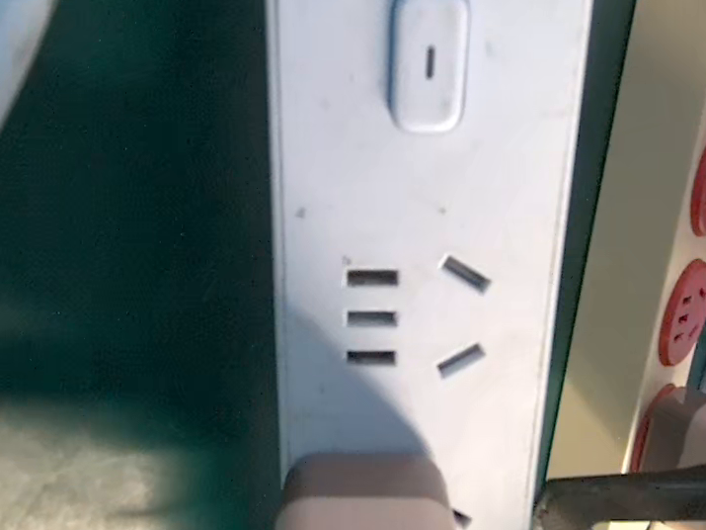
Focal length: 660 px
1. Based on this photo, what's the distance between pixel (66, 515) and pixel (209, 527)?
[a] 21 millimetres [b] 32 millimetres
b
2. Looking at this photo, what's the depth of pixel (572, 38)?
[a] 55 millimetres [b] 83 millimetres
b
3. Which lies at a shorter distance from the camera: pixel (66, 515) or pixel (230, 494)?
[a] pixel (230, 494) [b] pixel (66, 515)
b
